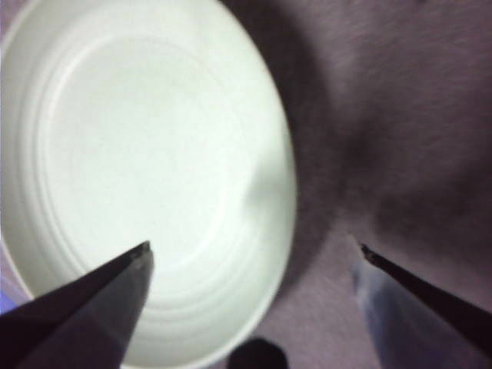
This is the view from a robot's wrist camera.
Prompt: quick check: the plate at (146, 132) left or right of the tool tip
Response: left

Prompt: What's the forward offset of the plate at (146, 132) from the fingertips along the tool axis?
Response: 2.3 in

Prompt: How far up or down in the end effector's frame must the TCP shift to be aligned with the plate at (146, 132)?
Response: up: 1.3 in

